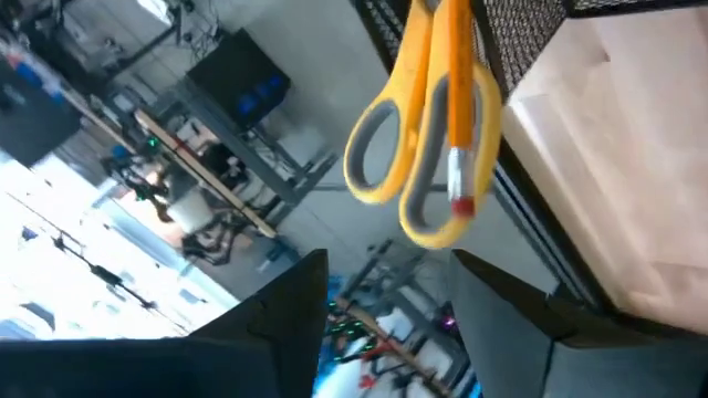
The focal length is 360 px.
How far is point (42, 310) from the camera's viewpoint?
9.723ft

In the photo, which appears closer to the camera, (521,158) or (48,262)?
(521,158)

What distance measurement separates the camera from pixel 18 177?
9.157 ft

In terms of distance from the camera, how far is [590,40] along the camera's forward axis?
200 mm

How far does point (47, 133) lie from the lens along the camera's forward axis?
2.31m

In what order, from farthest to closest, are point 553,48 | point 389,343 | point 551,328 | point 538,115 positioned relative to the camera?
1. point 389,343
2. point 538,115
3. point 553,48
4. point 551,328

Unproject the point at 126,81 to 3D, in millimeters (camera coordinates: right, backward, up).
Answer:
(-1574, -2427, 816)

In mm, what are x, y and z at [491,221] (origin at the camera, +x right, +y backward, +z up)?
(742, -1968, -117)

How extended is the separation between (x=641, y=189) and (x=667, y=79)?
0.09 metres

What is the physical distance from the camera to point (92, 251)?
120.34 inches

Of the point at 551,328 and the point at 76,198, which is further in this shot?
the point at 76,198

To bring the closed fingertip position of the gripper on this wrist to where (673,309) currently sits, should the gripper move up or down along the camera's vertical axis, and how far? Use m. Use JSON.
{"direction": "down", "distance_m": 0.079}

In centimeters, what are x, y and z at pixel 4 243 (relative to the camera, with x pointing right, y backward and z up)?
(-276.6, -279.1, -34.1)

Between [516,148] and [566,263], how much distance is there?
136 millimetres

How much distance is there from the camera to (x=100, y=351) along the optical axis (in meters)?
0.04

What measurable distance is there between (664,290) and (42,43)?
122.28 inches

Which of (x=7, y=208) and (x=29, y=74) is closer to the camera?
(x=29, y=74)

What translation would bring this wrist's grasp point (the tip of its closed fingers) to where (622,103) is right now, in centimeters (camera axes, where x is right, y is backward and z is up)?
(15.0, -10.4, 7.8)

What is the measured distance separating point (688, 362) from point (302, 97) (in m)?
2.39

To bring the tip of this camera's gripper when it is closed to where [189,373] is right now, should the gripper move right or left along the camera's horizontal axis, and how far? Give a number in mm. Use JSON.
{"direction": "left", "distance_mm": 27}

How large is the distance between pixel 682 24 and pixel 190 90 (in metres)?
2.23

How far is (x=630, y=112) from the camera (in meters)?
0.21

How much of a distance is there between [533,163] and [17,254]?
3853 millimetres

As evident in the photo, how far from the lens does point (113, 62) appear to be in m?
2.39

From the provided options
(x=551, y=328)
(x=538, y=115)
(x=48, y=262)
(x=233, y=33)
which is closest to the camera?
(x=551, y=328)

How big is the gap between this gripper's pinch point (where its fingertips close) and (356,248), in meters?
2.92

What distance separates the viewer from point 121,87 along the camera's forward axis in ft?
7.96
